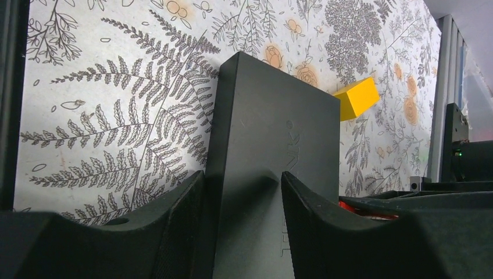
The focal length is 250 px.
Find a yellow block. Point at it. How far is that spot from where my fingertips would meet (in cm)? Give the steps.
Where the fingertips would meet: at (244, 173), depth ~ 14.9 cm
Yellow block: at (358, 96), depth ~ 22.1 cm
Ahead = object depth - fingertip depth = 22.1 - 14.9 = 7.2 cm
Right of the fingertips ~ 10.1 cm
Down from the fingertips ~ -6.0 cm
Distance = sqrt(ahead**2 + right**2 + down**2) = sqrt(7.2**2 + 10.1**2 + (-6.0)**2) = 13.8 cm
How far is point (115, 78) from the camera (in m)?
0.133
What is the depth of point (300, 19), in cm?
22.9
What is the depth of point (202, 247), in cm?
13.5
